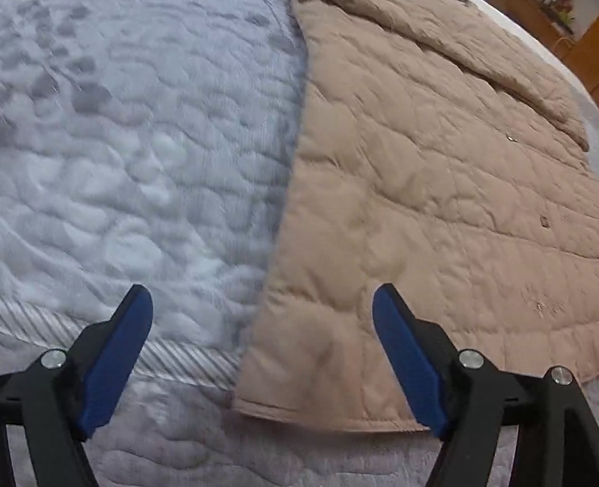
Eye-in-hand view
- est. distance the grey patterned bedspread near (x=62, y=125) to the beige quilted jacket near (x=442, y=181): 9.0 inches.
- est. distance the spot at (x=480, y=14) to the spot at (x=333, y=479): 25.4 inches.
- est. distance the spot at (x=502, y=305) to the spot at (x=303, y=77): 8.0 inches.
- est. distance the spot at (x=530, y=230) to the spot at (x=168, y=348): 10.2 inches.
- farthest of the beige quilted jacket near (x=442, y=181) and the grey patterned bedspread near (x=62, y=125): The beige quilted jacket.
